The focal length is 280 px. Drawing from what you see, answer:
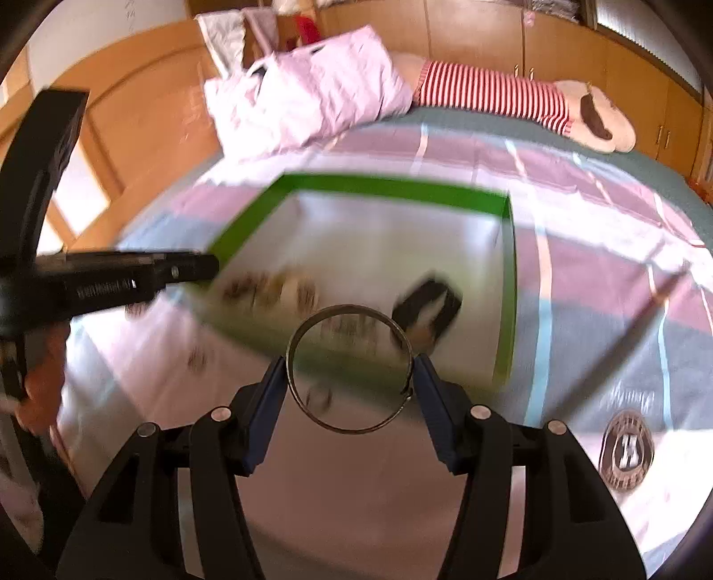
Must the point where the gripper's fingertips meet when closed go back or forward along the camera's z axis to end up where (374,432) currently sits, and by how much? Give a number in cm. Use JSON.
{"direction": "forward", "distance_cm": 5.7}

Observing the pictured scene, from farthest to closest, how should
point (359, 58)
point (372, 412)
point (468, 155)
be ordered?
1. point (359, 58)
2. point (468, 155)
3. point (372, 412)

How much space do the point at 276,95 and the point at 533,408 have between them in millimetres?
736

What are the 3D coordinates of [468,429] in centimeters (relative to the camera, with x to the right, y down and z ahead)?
(3.5, 4.2, 7.1)

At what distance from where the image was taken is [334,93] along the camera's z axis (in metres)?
0.541

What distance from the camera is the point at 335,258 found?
310mm

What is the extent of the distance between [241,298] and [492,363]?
26.1 cm

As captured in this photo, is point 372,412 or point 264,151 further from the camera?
point 264,151

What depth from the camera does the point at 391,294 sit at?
0.267 metres

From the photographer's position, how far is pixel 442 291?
0.179m

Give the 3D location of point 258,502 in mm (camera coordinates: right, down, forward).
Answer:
(-72, 163, 156)

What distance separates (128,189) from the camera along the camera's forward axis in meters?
0.428

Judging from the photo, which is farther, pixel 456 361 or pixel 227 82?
pixel 227 82

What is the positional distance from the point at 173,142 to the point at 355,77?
1.604 ft

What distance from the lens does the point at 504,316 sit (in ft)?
0.586

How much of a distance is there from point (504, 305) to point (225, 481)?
0.203m

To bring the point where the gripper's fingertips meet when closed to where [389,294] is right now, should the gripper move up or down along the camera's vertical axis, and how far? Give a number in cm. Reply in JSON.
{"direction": "up", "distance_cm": 3.3}

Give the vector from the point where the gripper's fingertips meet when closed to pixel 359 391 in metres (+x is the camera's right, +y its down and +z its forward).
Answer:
(0.005, 0.043, 0.080)

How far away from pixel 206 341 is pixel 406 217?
0.864 ft

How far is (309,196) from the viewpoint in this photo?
0.342 m

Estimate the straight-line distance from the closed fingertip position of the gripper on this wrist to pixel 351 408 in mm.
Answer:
91

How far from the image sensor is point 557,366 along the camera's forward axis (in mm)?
187

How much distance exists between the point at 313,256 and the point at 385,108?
54.8 cm

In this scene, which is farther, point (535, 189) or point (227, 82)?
point (227, 82)

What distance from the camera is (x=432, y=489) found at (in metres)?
0.150

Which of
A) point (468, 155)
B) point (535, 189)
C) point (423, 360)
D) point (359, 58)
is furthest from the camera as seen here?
point (359, 58)

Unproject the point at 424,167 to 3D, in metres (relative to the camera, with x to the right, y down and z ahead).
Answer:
(0.126, -0.217, 0.437)
